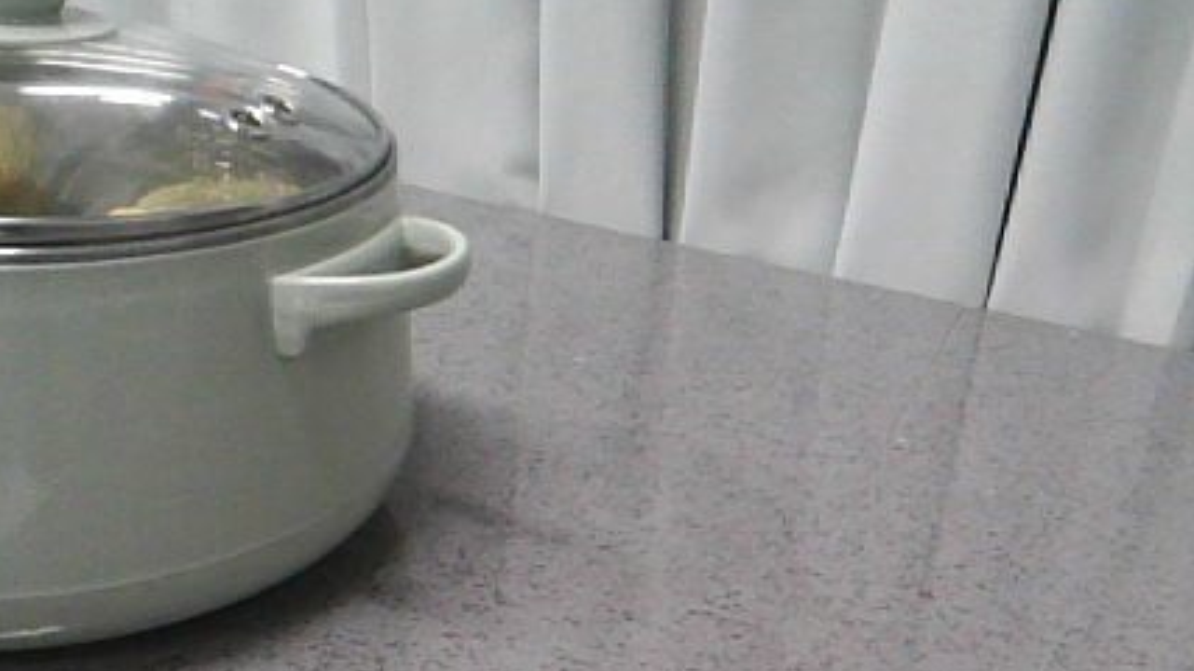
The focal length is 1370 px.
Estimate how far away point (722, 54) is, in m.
0.787
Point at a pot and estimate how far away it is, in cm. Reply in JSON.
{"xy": [99, 272], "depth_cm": 36.1}
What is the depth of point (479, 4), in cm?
82.7
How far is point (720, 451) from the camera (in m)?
0.598
